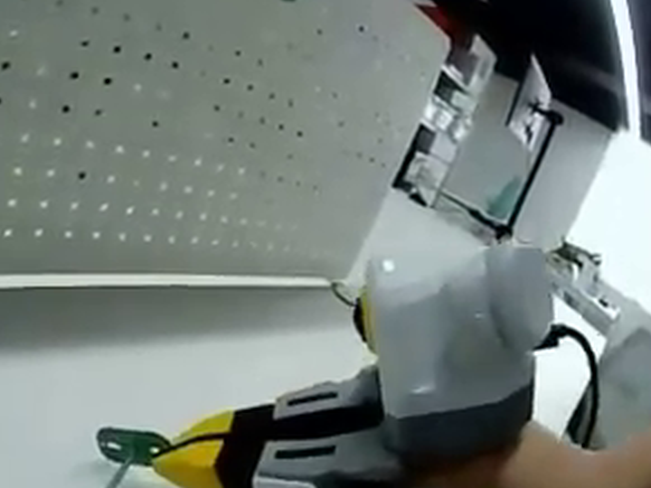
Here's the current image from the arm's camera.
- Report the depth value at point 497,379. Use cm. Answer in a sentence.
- The depth of point 497,379 is 16.1 cm.
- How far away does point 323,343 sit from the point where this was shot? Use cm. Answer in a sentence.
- The distance between the lens and point 323,343 is 47.9 cm.
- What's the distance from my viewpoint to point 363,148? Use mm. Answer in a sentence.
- In this image, the depth of point 363,148 is roughly 548 mm.
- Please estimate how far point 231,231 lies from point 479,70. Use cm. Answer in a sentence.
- A string stretched from point 231,231 to point 479,70 would measure 473.7 cm.
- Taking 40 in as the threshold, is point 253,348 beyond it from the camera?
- no
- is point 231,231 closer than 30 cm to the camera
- no
